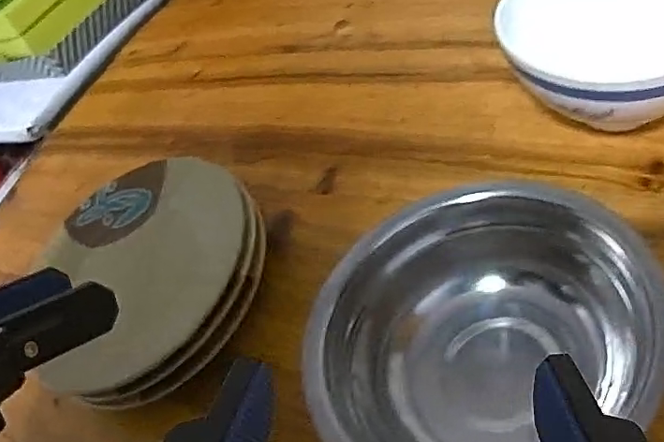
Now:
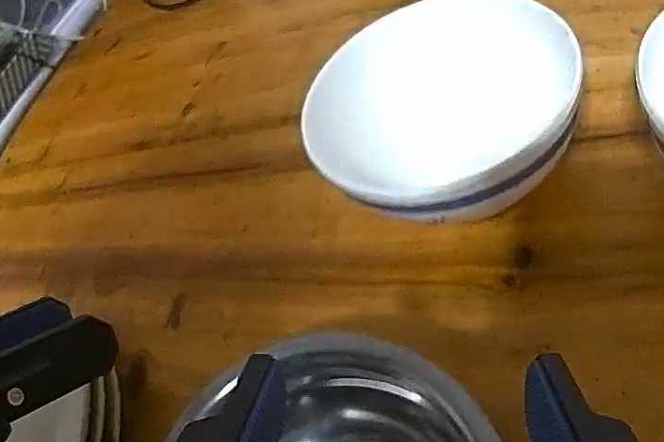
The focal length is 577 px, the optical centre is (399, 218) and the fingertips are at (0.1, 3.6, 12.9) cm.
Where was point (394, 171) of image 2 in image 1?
[567, 70]
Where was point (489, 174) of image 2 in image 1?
[648, 81]
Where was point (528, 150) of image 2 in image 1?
out of view
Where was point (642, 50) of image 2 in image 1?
out of view
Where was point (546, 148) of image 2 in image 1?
out of view
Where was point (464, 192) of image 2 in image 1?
[629, 88]
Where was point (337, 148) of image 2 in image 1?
[525, 47]
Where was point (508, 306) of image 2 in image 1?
[643, 201]
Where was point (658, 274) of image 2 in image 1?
out of view
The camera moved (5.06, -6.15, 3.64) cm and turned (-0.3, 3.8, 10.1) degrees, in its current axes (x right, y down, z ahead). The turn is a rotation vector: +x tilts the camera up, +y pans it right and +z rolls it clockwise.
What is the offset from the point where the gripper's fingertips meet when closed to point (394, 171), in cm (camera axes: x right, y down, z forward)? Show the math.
In image 1: (567, 70)
Lens distortion: too large to triangulate
Estimated depth ≈ 22.6 cm
Right of the camera = (x - centre x) · depth / focal length = (394 - 399) · 22.6 / 577 = -0.2 cm
Down from the camera = (y - centre y) · depth / focal length = (171 - 218) · 22.6 / 577 = -1.8 cm
Offset = (right, down, depth) - fingertips = (-0.2, -1.8, 22.6) - (0.1, 3.6, 12.9) = (-0.3, -5.4, 9.7) cm
Would the fingertips close on that exact spot? no
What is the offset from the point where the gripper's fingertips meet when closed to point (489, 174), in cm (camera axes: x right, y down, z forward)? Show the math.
In image 1: (648, 81)
Lens distortion: too large to triangulate
Estimated depth ≈ 18.2 cm
Right of the camera = (x - centre x) · depth / focal length = (489 - 399) · 18.2 / 577 = 2.8 cm
Down from the camera = (y - centre y) · depth / focal length = (174 - 218) · 18.2 / 577 = -1.4 cm
Offset = (right, down, depth) - fingertips = (2.8, -1.4, 18.2) - (0.1, 3.6, 12.9) = (2.7, -5.0, 5.3) cm
Would the fingertips close on that exact spot? no
